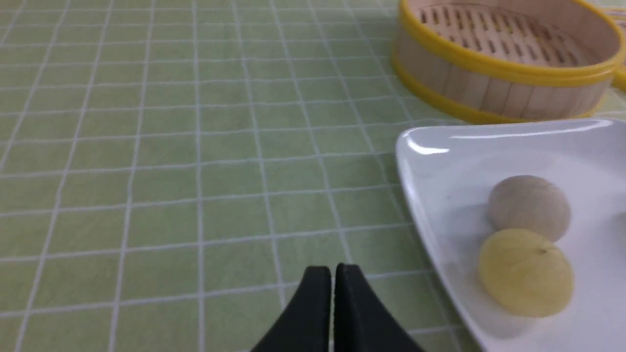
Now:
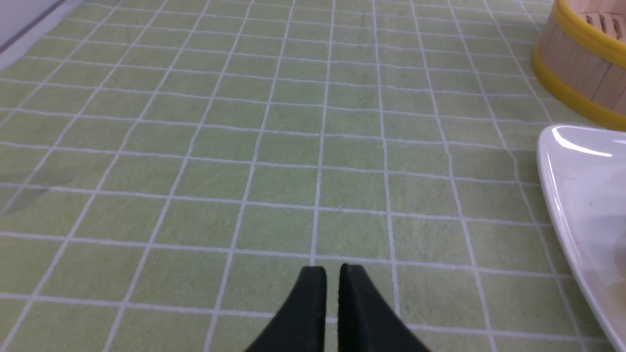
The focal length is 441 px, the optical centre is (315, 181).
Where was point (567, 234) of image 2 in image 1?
[427, 231]
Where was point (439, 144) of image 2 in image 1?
[313, 158]
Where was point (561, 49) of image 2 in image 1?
[411, 50]
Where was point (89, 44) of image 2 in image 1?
out of view
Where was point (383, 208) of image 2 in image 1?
[266, 232]
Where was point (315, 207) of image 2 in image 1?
[199, 242]
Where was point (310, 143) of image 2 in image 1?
[186, 175]
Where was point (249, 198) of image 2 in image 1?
[128, 245]
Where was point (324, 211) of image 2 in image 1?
[209, 245]
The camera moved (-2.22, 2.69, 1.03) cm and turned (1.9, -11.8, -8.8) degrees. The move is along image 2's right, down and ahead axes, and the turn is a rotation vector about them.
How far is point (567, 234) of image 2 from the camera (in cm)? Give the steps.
In image 1: (427, 231)
Lens distortion: small
With the camera's turn undone = (427, 231) rotated by (-1.9, 11.8, 8.8) degrees = (520, 276)
Disparity in x = 520 - 567 = -47 px
Pixels from centre = 520 - 315 = 205 px
Depth = (focal length * move right - pixels from centre * move ahead) / disparity = (441 * (-2.22) - 205 * 1.03) / (-47) = (-979.02 - 211.15) / (-47) = -1190.17 / (-47) = 25.3 cm
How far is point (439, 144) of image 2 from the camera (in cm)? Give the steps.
In image 1: (313, 158)
Lens distortion: small
With the camera's turn undone = (313, 158) rotated by (-1.9, 11.8, 8.8) degrees = (407, 179)
Disparity in y = 179 - 144 = 35 px
Pixels from centre = 179 - 181 = -2 px
Depth = (focal length * move down - pixels from centre * move ahead) / disparity = (441 * 2.69 - (-2) * 1.03) / 35 = (1186.29 - (-2.06)) / 35 = 1188.35 / 35 = 34.0 cm
